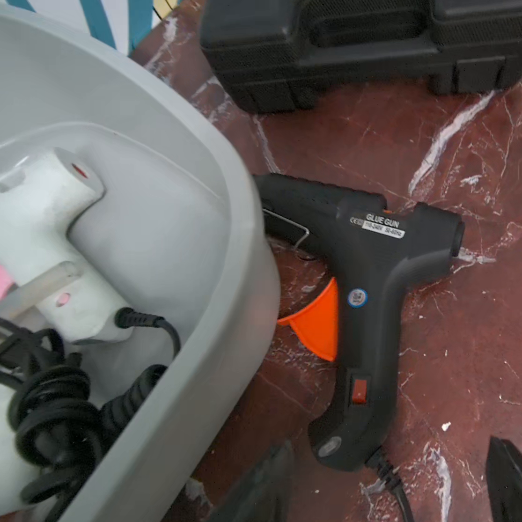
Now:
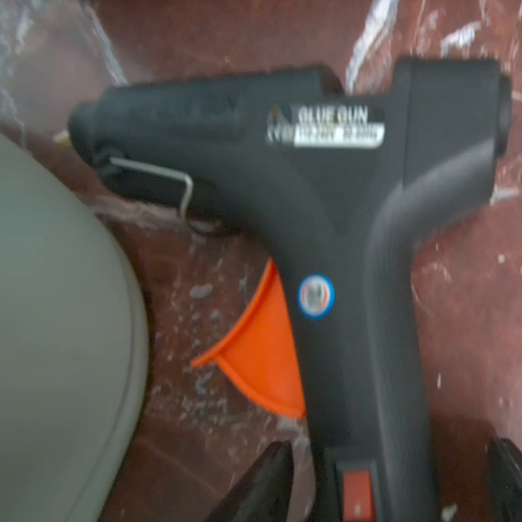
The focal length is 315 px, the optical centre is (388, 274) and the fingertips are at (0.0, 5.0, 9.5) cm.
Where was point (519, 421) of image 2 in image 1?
[488, 377]
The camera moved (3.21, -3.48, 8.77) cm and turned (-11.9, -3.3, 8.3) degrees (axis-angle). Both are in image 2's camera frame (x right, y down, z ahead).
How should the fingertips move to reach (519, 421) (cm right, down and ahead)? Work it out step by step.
In image 1: (488, 377)
Lens distortion: small
Corrected for the turn = (488, 377) rotated by (11.9, 3.3, -8.3) degrees = (513, 294)
Shift in y = 294 - 421 = -127 px
Pixels from centre = 294 - 274 = 20 px
Depth = (focal length * move down - pixels from centre * move ahead) / shift = (315 * (-3.48) - 20 * 8.77) / (-127) = (-1096.2 - 175.4) / (-127) = -1271.6 / (-127) = 10.0 cm
Right of the camera: about 4.2 cm
Down from the camera: about 4.4 cm
From the fingertips = (right, down, depth) - fingertips = (4.2, 4.4, 10.0) - (0.0, 5.0, 9.5) = (4.2, -0.6, 0.5) cm
Between the fingers? maybe
